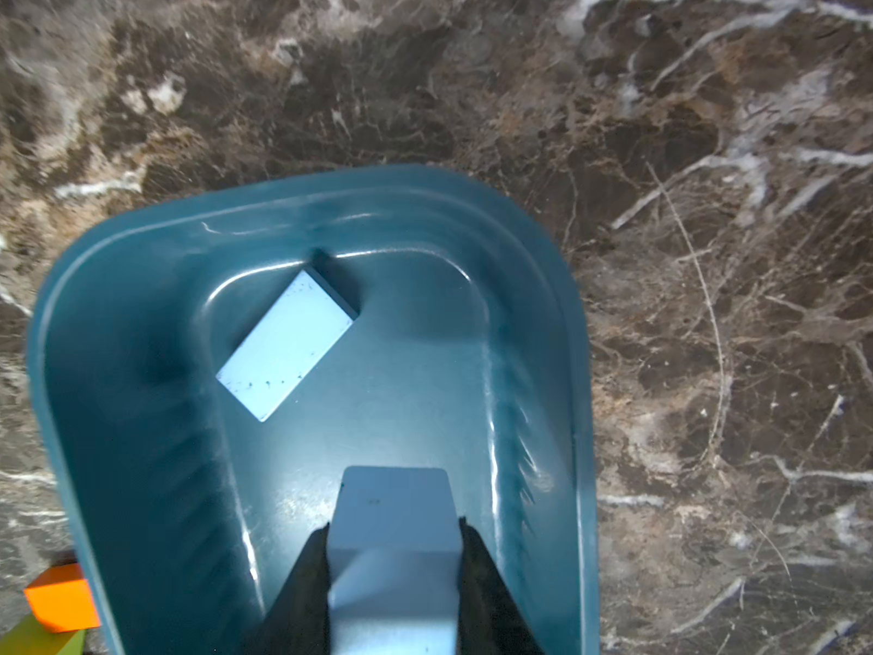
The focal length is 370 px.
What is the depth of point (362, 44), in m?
0.14
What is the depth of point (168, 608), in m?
0.14
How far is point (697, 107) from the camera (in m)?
0.14
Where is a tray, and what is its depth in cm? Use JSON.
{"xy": [123, 453], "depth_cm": 13.4}
